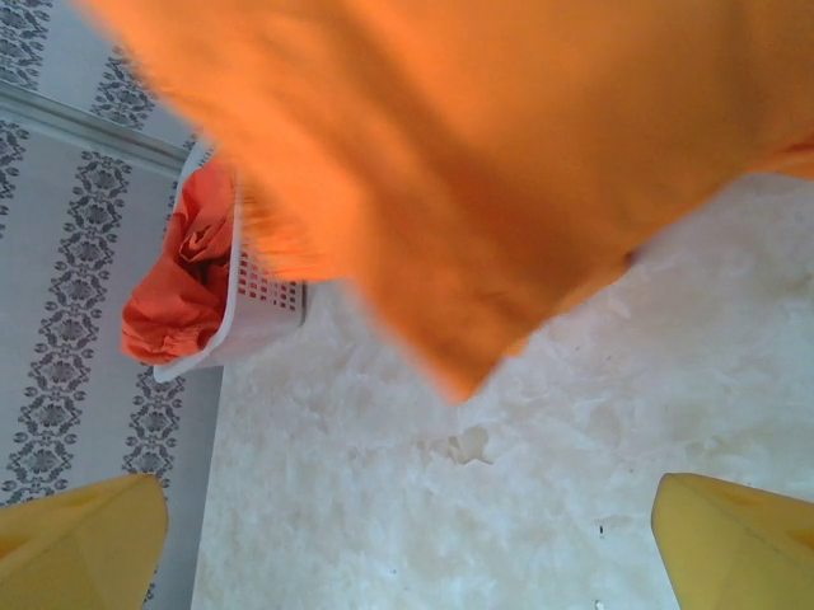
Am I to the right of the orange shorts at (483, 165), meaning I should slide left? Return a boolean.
false
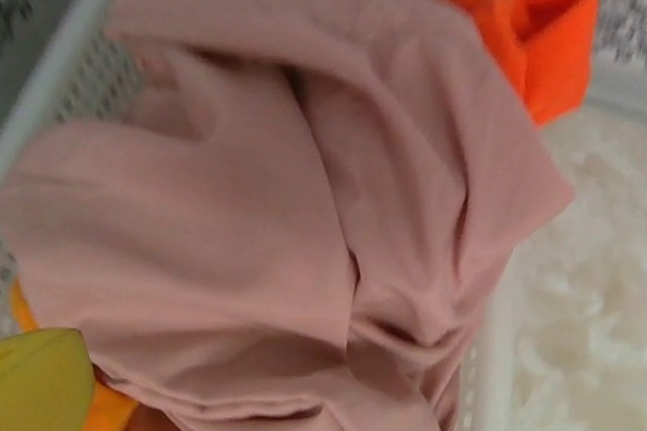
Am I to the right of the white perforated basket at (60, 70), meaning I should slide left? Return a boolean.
true
